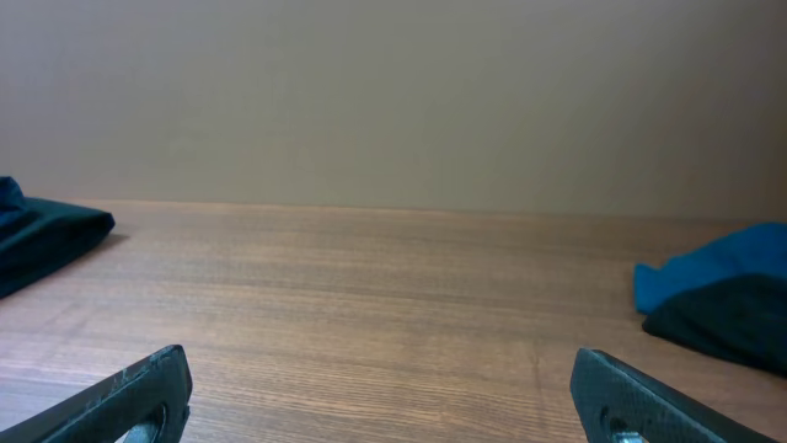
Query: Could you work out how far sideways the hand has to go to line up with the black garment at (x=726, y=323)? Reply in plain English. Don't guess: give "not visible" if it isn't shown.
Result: 288 millimeters to the right.
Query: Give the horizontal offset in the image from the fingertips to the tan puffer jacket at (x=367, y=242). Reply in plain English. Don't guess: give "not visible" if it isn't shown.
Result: not visible
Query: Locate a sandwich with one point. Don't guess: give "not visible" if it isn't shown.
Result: not visible
